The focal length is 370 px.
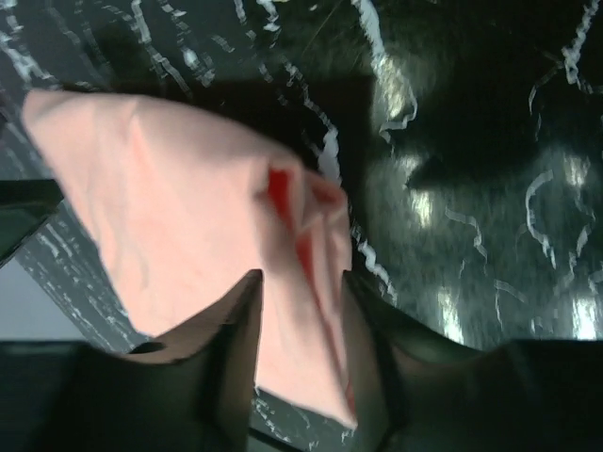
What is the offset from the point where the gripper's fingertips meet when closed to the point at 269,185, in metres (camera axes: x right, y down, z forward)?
(-0.014, -0.038, 0.011)

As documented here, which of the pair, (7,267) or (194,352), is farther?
(7,267)

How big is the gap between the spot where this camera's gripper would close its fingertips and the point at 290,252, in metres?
0.022

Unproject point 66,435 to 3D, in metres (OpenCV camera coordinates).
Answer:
(-0.021, 0.018, 0.033)

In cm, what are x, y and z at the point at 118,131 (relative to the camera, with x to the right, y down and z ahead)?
(-10.3, -5.4, 20.2)

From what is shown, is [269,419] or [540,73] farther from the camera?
[269,419]

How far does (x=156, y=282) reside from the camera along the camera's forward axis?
28.4cm

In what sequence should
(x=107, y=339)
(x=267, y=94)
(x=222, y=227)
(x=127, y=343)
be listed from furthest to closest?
(x=107, y=339) > (x=127, y=343) > (x=222, y=227) > (x=267, y=94)

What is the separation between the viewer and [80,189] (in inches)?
10.46

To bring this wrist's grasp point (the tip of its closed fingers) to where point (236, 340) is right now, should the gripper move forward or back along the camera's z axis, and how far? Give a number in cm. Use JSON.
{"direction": "back", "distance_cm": 5.9}

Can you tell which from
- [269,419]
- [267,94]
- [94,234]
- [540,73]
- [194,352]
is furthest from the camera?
[269,419]

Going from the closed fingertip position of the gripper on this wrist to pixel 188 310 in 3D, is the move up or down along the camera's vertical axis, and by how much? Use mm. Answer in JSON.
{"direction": "down", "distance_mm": 43}

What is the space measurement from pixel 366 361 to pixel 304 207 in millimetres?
89

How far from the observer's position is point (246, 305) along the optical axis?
105 mm

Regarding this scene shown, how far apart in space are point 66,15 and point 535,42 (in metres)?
0.235

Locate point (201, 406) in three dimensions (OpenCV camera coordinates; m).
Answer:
(-0.017, 0.029, 0.061)

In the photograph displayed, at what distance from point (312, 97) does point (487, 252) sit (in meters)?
0.099

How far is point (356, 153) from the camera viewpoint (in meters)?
0.160

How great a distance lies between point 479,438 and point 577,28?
0.114 m

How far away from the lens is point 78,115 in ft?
0.717

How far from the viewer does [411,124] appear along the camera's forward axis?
0.140m

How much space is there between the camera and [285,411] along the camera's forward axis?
15.51 inches

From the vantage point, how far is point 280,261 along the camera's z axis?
0.170 metres

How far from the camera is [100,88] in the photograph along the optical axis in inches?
9.02

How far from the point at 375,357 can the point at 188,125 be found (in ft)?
0.473

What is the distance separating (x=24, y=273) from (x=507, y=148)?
0.837 m

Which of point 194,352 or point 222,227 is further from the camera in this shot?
point 222,227
